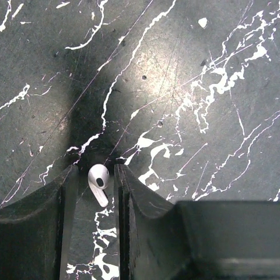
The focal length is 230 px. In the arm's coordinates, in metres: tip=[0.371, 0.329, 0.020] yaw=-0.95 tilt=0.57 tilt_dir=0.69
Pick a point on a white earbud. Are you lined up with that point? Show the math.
White earbud: at (98, 182)
Where the gripper would land: (95, 168)
Offset right in the image ~ 0.003 m
Offset up in the image ~ -0.007 m
Image right, in the arm's axes = (cos(yaw), sin(yaw)) = (cos(-0.95), sin(-0.95)) = (0.582, -0.813)
Image up, in the arm's axes = (-sin(yaw), cos(yaw)) = (0.813, 0.582)
Move = offset right * image right + offset up * image up = 0.003 * (0.582, -0.813) + (-0.007) * (0.813, 0.582) = (-0.004, -0.007) m
Target = tip + move = (0.371, 0.329) + (-0.004, -0.007) = (0.367, 0.322) m
Length of the move = sqrt((-0.004)**2 + (-0.007)**2) = 0.008 m
Lined up (within 0.02 m)? 0.008 < 0.02, so yes
